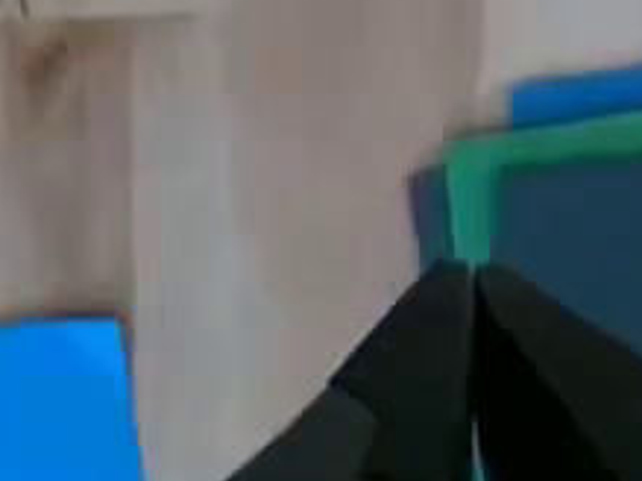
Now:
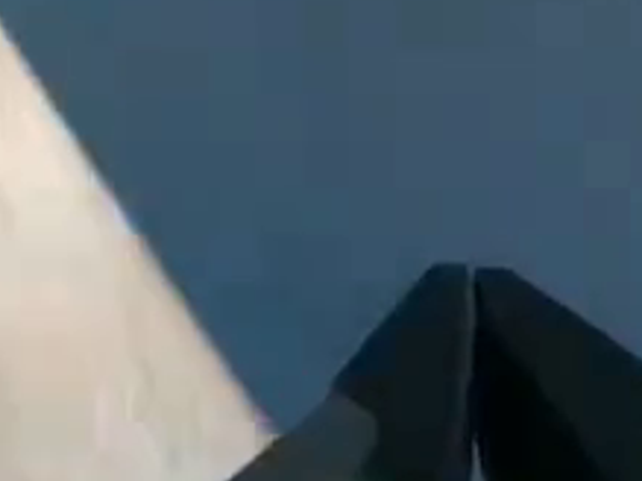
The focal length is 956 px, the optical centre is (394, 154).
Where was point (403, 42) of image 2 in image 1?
out of view
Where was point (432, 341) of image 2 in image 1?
on the gripper
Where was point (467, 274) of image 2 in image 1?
on the gripper
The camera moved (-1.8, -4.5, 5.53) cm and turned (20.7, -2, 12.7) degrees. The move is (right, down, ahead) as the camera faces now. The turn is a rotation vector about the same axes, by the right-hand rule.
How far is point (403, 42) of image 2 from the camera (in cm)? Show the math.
In image 1: out of view, so can't triangulate
Depth ≈ 14.2 cm
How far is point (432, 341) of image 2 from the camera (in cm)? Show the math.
In image 1: it moves with the camera, so can't triangulate
Depth ≈ 8.2 cm
